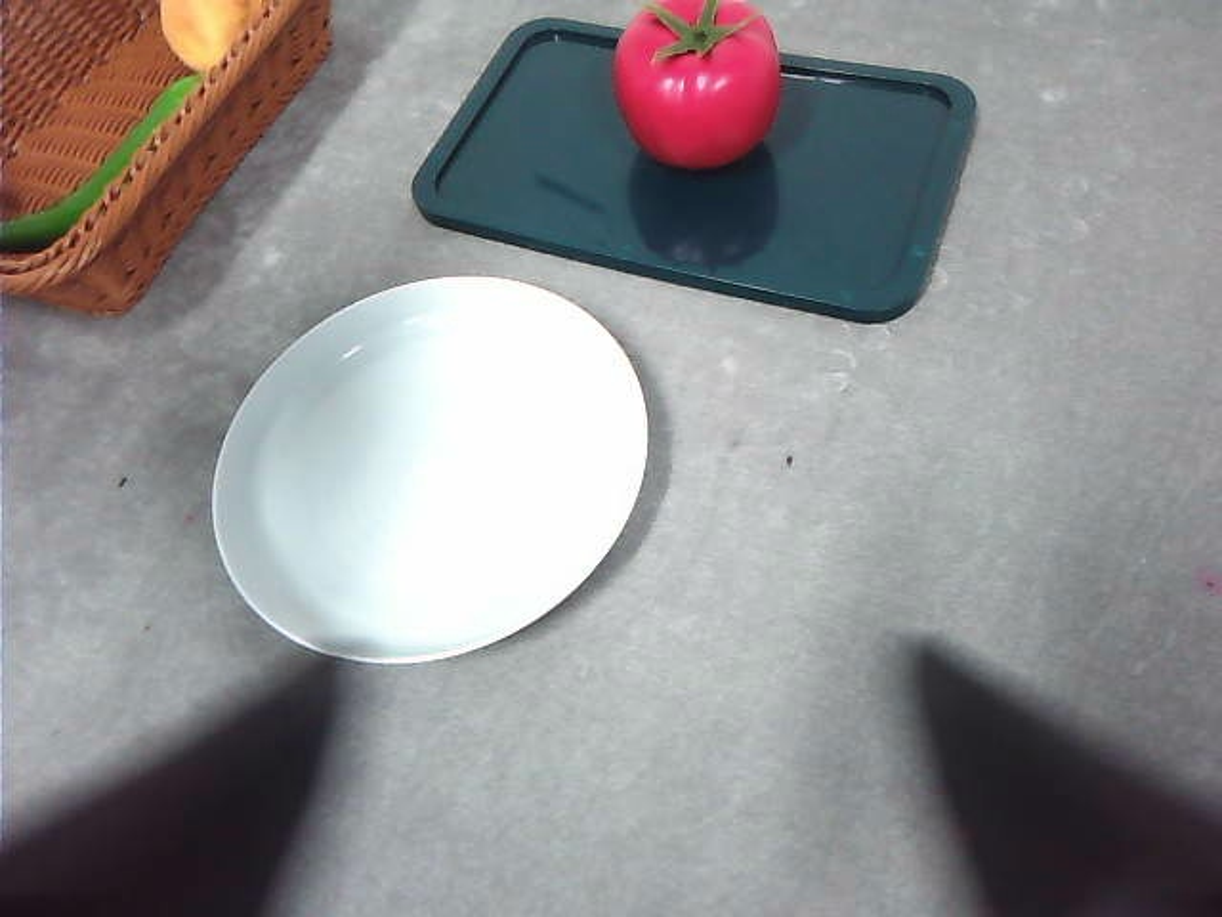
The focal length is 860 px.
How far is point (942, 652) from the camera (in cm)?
31.6
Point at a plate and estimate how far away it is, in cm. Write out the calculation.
Location: (430, 469)
Edge pixels: (234, 582), (627, 358)
Apparent span = √((627 - 234)² + (582 - 358)²) = 452 px
True span ≈ 18.4 cm
Depth = focal length · true span / apparent span = 860 · 18.4 / 452 = 35.0 cm
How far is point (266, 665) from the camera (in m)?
0.343
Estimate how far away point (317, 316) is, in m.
0.432
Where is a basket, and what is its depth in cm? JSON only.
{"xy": [172, 172], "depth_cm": 43.9}
